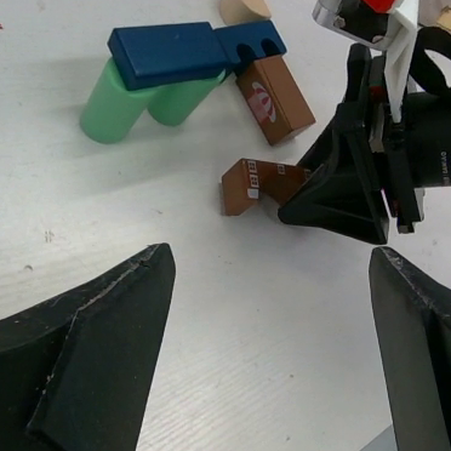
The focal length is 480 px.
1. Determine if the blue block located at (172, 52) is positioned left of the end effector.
Yes
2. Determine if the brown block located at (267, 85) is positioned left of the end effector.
Yes
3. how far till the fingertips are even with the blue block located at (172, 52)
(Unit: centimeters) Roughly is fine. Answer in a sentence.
The approach depth from the fingertips to the blue block located at (172, 52) is about 14cm.
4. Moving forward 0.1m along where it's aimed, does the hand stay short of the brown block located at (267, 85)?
Yes
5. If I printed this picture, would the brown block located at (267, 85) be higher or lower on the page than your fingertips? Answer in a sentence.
The brown block located at (267, 85) is higher in the picture.
